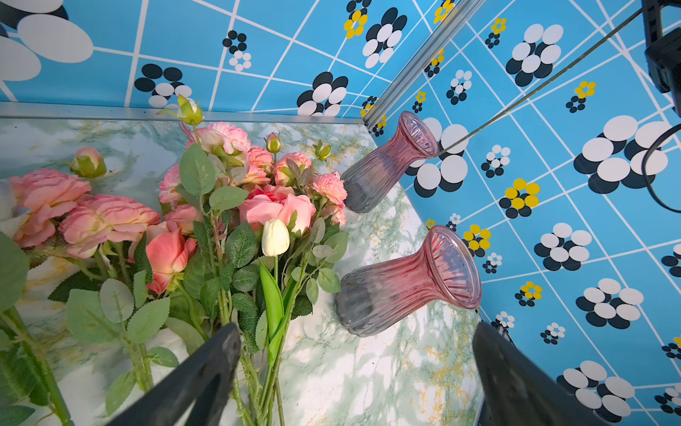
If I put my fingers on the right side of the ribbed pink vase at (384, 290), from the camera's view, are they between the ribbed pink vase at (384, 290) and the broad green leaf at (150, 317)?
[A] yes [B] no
B
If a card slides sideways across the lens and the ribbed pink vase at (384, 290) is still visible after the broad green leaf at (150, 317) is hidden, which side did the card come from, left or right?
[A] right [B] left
B
